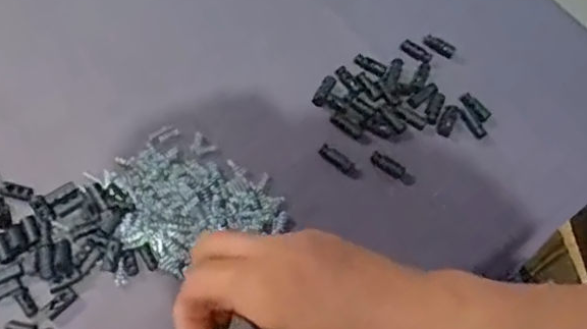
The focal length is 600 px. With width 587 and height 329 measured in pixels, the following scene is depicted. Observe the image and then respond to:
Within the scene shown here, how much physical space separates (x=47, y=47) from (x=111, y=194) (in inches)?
6.56

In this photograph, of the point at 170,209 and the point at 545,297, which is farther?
the point at 170,209

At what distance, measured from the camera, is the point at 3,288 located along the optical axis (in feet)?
1.180

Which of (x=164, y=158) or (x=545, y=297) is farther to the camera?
(x=164, y=158)

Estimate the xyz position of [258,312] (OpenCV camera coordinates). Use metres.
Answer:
(-0.015, 0.063, 0.261)

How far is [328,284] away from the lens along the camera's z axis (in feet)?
0.874

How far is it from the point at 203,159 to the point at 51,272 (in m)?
0.113

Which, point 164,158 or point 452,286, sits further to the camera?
point 164,158

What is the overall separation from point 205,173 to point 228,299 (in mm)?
148

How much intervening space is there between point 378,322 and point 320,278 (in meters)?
0.032

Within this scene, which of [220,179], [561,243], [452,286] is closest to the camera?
[452,286]

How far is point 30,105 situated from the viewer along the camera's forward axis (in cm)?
45.1

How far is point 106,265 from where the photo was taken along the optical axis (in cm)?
36.9

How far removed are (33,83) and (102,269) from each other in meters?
0.177

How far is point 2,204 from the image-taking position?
381mm

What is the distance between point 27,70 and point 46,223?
150 millimetres

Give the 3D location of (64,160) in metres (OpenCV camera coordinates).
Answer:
(-0.151, -0.003, 0.411)

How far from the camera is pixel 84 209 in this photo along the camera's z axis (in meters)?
0.385

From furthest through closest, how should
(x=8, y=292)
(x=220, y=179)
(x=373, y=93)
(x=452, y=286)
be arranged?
(x=373, y=93) → (x=220, y=179) → (x=8, y=292) → (x=452, y=286)

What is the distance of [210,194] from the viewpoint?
0.394 metres

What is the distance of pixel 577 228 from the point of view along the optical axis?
782 millimetres

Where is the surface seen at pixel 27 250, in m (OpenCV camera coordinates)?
(-0.157, 0.051, 0.370)

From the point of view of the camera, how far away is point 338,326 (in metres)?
0.260
